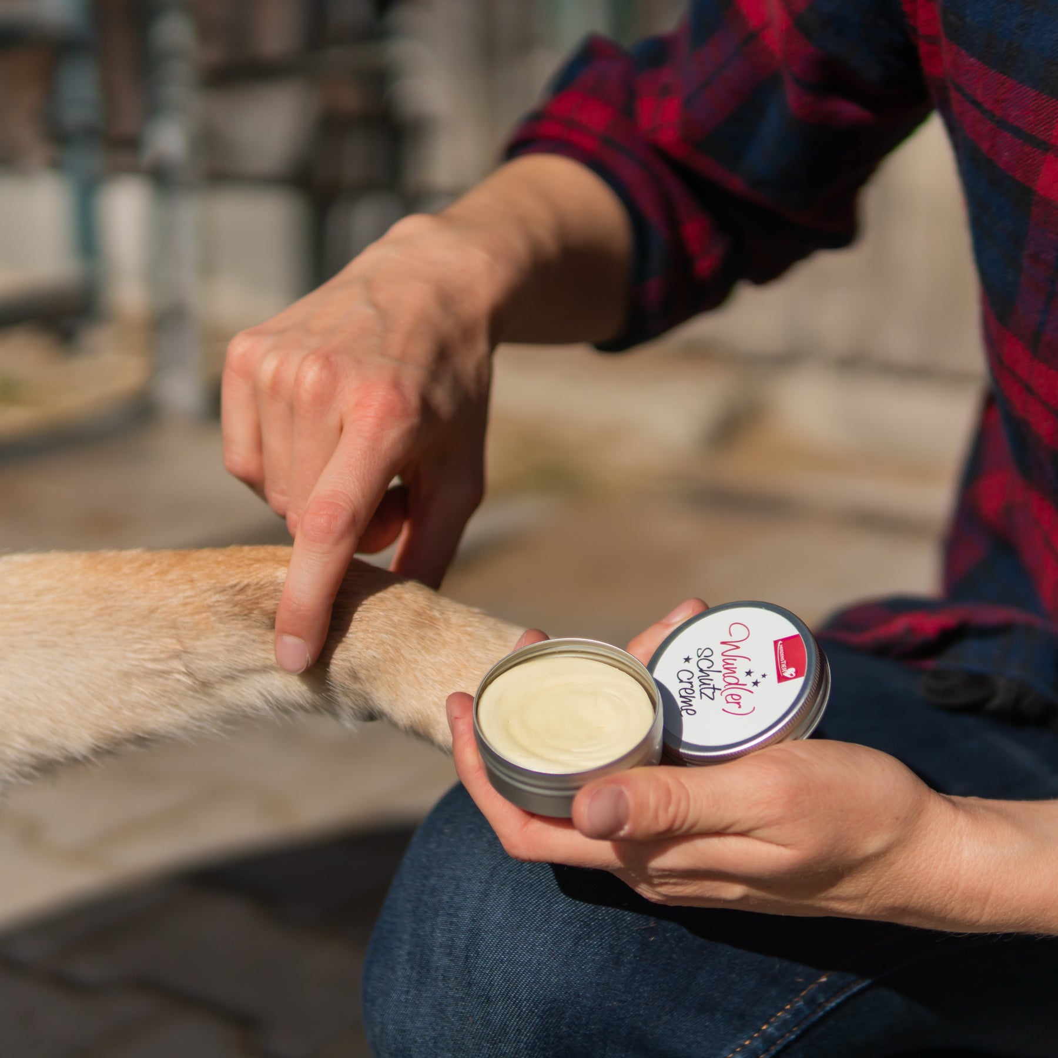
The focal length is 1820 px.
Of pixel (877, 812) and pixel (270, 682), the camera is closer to pixel (877, 812).
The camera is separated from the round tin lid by 67 cm.
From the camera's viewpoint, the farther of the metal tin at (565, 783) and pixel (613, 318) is pixel (613, 318).
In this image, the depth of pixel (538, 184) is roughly 89 cm.
